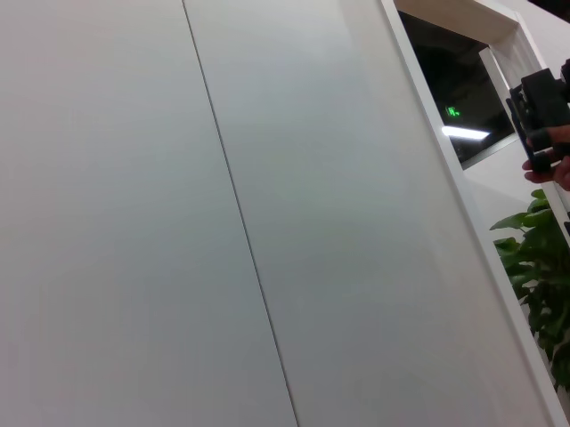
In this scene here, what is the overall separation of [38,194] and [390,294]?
0.485m

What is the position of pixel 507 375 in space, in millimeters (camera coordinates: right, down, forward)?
(355, 266, 896)

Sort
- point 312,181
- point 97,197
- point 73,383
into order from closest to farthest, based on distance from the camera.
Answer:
1. point 73,383
2. point 97,197
3. point 312,181

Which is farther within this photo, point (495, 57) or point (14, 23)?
point (495, 57)

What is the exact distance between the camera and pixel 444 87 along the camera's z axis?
344.6 cm

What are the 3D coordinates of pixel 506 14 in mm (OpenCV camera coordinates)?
(591, -551, 1497)

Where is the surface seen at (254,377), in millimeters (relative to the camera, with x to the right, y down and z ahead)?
(-40, 177, 589)

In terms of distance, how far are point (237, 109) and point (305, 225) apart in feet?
0.577

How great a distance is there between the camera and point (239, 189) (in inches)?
26.10

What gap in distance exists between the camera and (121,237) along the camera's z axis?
0.542 meters

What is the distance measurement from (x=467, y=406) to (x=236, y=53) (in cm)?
60.8

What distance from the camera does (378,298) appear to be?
761mm

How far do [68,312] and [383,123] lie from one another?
604mm

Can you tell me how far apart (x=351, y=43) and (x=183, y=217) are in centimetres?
49.9

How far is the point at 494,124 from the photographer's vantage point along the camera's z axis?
11.139ft

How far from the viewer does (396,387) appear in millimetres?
724

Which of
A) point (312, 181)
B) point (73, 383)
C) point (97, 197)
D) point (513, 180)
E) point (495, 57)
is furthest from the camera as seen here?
point (513, 180)

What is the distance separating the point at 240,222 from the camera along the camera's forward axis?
2.121ft

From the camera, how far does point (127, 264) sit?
21.14 inches

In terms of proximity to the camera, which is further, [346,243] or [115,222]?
[346,243]

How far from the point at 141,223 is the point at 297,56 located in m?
0.397

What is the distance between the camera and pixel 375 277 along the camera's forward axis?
0.771 m
